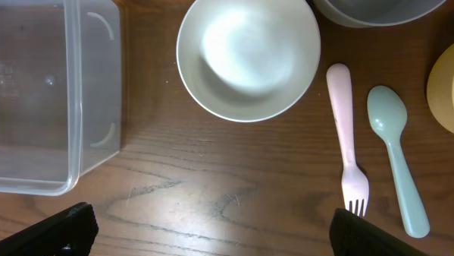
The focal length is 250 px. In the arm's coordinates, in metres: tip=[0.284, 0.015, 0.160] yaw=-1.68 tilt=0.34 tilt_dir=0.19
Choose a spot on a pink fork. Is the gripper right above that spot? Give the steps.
Pink fork: at (355, 186)
Going straight down, the gripper lands at: (226, 151)
Offset right in the image ~ 0.133 m
Offset up in the image ~ -0.032 m
Image right, in the arm's axes = (cos(yaw), sin(yaw)) = (cos(-1.68), sin(-1.68)) = (-0.109, -0.994)
Image up, in the arm's axes = (-sin(yaw), cos(yaw)) = (0.994, -0.109)
Move = offset right * image right + offset up * image up = 0.133 * (-0.109, -0.994) + (-0.032) * (0.994, -0.109) = (-0.046, -0.129) m
Goal = tip + move = (0.284, 0.015) + (-0.046, -0.129) = (0.238, -0.114) m
Length of the move = sqrt((-0.046)**2 + (-0.129)**2) = 0.137 m
Lined up (within 0.02 m)? 0.137 >= 0.02, so no
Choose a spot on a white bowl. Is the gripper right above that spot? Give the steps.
White bowl: at (249, 45)
Going straight down, the gripper lands at: (226, 151)
Offset right in the image ~ 0.022 m
Offset up in the image ~ 0.109 m
Image right, in the arm's axes = (cos(yaw), sin(yaw)) = (cos(-1.68), sin(-1.68)) = (-0.109, -0.994)
Image up, in the arm's axes = (-sin(yaw), cos(yaw)) = (0.994, -0.109)
Move = offset right * image right + offset up * image up = 0.022 * (-0.109, -0.994) + 0.109 * (0.994, -0.109) = (0.106, -0.034) m
Goal = tip + move = (0.284, 0.015) + (0.106, -0.034) = (0.390, -0.019) m
Length of the move = sqrt(0.106**2 + (-0.034)**2) = 0.111 m
Lined up (within 0.02 m)? 0.111 >= 0.02, so no
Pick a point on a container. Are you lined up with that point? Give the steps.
Container: at (45, 42)
Going straight down, the gripper lands at: (226, 151)
Offset right in the image ~ -0.201 m
Offset up in the image ~ 0.118 m
Image right, in the arm's axes = (cos(yaw), sin(yaw)) = (cos(-1.68), sin(-1.68)) = (-0.109, -0.994)
Image up, in the arm's axes = (-sin(yaw), cos(yaw)) = (0.994, -0.109)
Move = offset right * image right + offset up * image up = -0.201 * (-0.109, -0.994) + 0.118 * (0.994, -0.109) = (0.139, 0.187) m
Goal = tip + move = (0.284, 0.015) + (0.139, 0.187) = (0.423, 0.202) m
Length of the move = sqrt(0.139**2 + 0.187**2) = 0.233 m
Lined up (within 0.02 m)? 0.233 >= 0.02, so no
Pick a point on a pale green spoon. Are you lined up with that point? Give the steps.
Pale green spoon: at (387, 110)
Going straight down, the gripper lands at: (226, 151)
Offset right in the image ~ 0.155 m
Offset up in the image ~ 0.046 m
Image right, in the arm's axes = (cos(yaw), sin(yaw)) = (cos(-1.68), sin(-1.68)) = (-0.109, -0.994)
Image up, in the arm's axes = (-sin(yaw), cos(yaw)) = (0.994, -0.109)
Move = offset right * image right + offset up * image up = 0.155 * (-0.109, -0.994) + 0.046 * (0.994, -0.109) = (0.029, -0.159) m
Goal = tip + move = (0.284, 0.015) + (0.029, -0.159) = (0.313, -0.144) m
Length of the move = sqrt(0.029**2 + (-0.159)**2) = 0.162 m
Lined up (within 0.02 m)? 0.162 >= 0.02, so no
